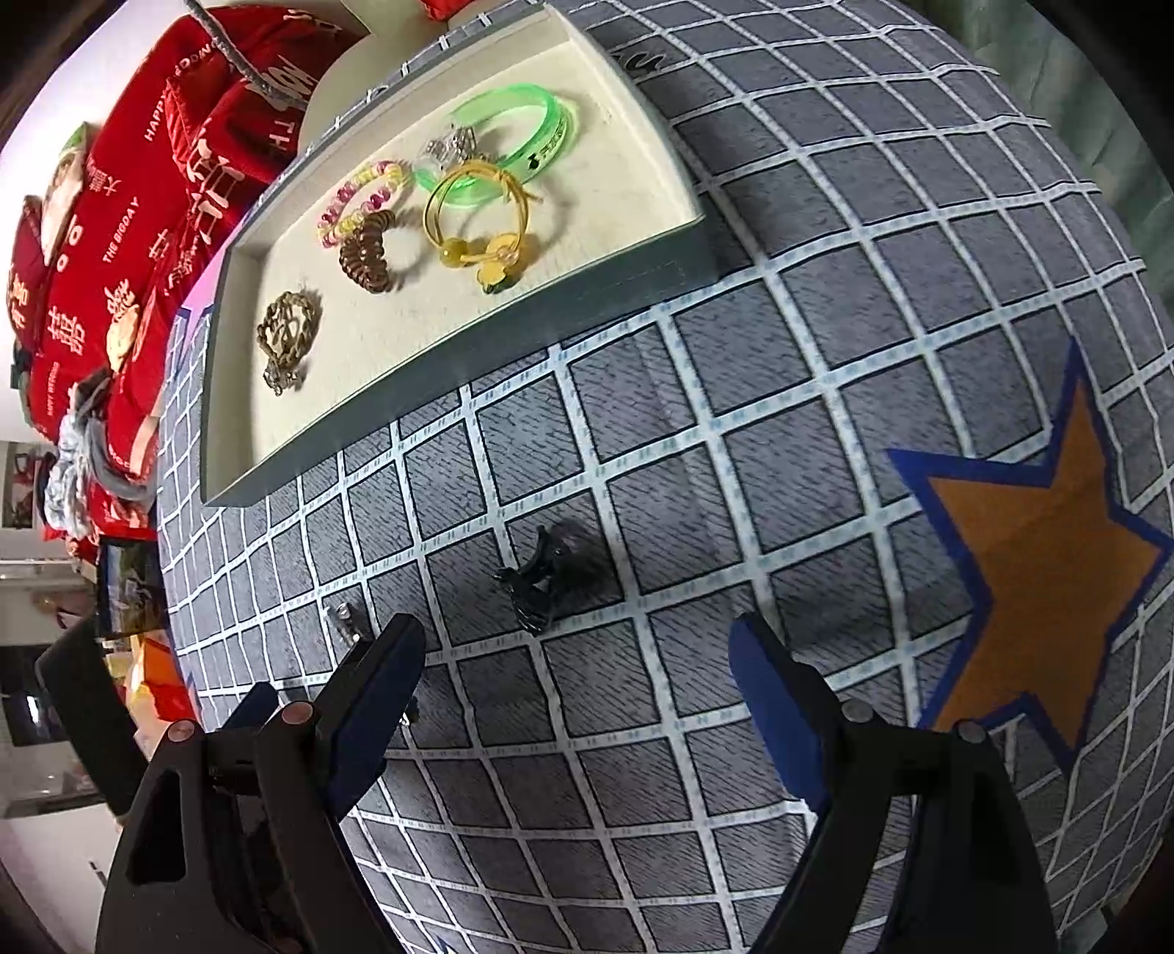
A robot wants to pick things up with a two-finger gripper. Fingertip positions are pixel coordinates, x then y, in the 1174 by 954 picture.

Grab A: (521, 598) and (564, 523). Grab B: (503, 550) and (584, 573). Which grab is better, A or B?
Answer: B

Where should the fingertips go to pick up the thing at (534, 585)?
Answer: [[492, 568], [591, 594]]

